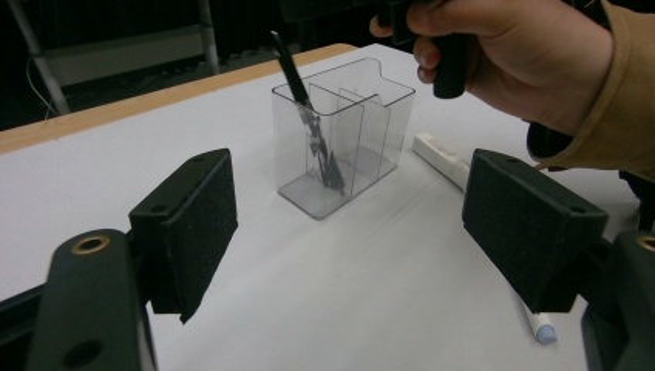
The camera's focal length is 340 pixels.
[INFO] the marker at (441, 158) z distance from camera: 35cm.
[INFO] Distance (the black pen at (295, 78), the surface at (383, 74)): 35cm.
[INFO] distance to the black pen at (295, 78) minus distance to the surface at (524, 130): -18cm.
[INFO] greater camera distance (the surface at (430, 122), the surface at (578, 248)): The surface at (430, 122).
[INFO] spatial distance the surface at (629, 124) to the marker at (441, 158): 16cm.
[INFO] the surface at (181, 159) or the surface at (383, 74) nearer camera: The surface at (181, 159).
